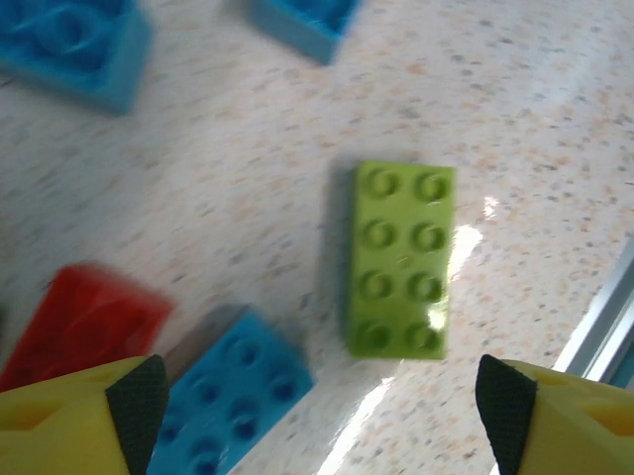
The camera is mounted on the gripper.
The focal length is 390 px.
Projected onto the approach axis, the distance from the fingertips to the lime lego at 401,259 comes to 4.0cm.
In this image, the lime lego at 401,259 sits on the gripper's right.
